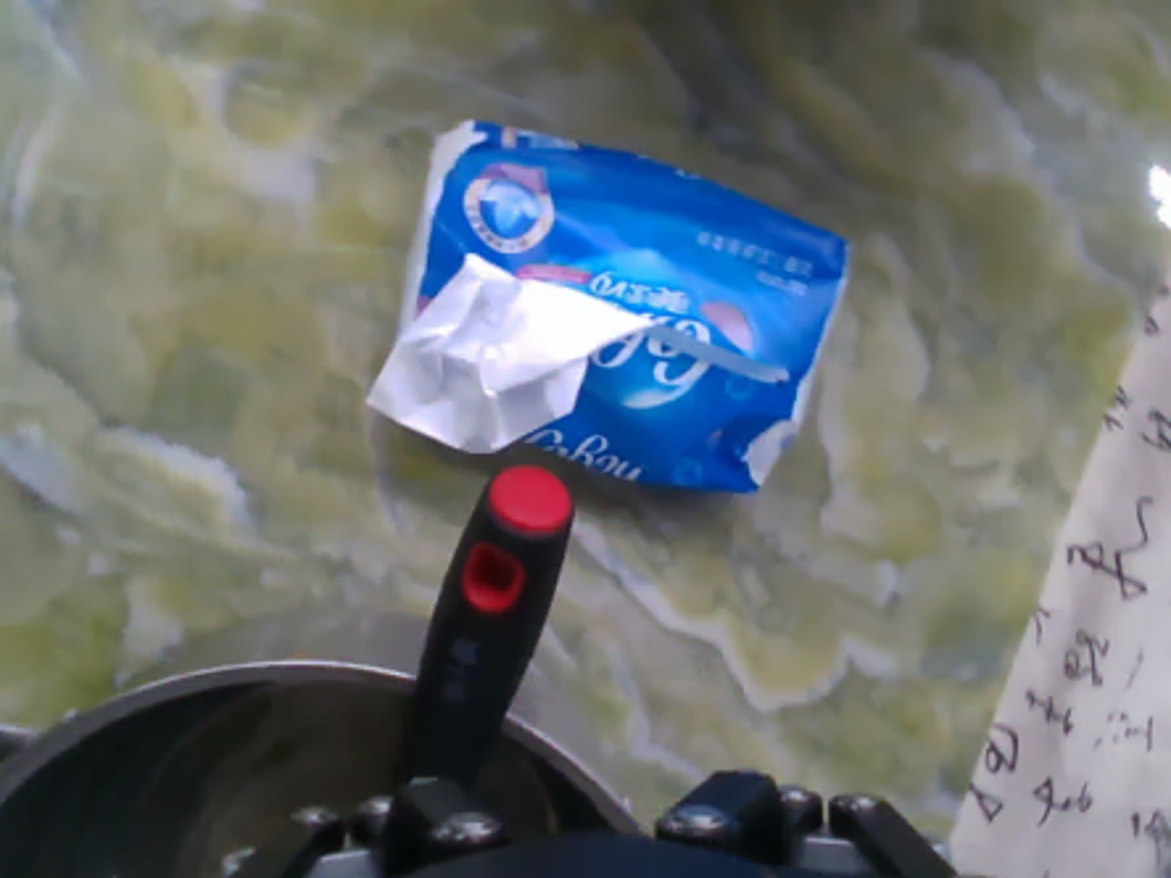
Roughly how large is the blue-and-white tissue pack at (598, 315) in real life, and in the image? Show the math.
Physical span ≈ 14.1 cm
Opposite edges: (409, 265), (810, 371)
Span in the image = √((810 − 409)² + (371 − 265)²) = 415 px
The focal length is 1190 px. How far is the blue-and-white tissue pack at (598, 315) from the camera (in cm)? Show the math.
Depth = focal length × physical span / span in the image = 1190 × 14.1 / 415 = 40.4 cm
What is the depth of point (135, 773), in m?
0.42
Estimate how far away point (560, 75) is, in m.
0.43
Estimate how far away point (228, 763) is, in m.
0.45
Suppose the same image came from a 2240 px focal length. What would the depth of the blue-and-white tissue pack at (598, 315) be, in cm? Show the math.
Depth = focal length × physical span / span in the image = 2240 × 14.1 / 415 = 76.1 cm
